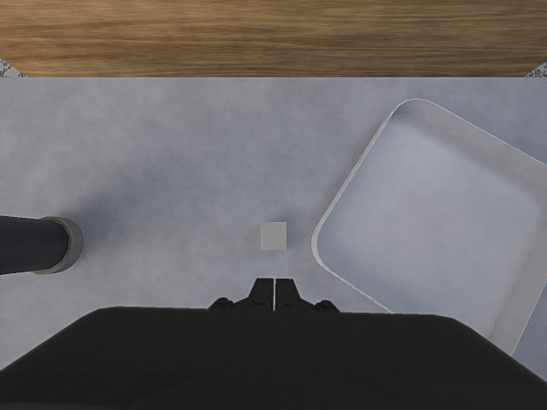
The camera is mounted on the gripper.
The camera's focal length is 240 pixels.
<question>In the actual world, the block at (273, 236) is how far from the tray at (442, 224) (centimeters)?</question>
<answer>roughly 27.0 centimetres</answer>
<question>What's the z-distance of the tray at (442, 224) from the camera (centimeters)?</question>
<answer>Approximately 37.7 centimetres.</answer>
<question>Checking: how far is the surface at (430, 106) from my camera right now (centimeters)?</question>
<answer>Depth: 37.8 centimetres.</answer>
